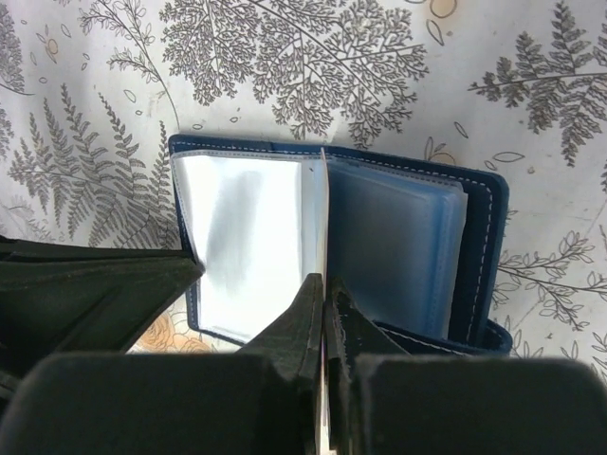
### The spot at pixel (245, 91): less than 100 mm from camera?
no

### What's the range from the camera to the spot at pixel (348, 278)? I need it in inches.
About 5.9 in.

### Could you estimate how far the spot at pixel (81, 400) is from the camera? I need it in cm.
Roughly 3.2 cm.

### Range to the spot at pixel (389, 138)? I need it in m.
I'd say 0.150 m.

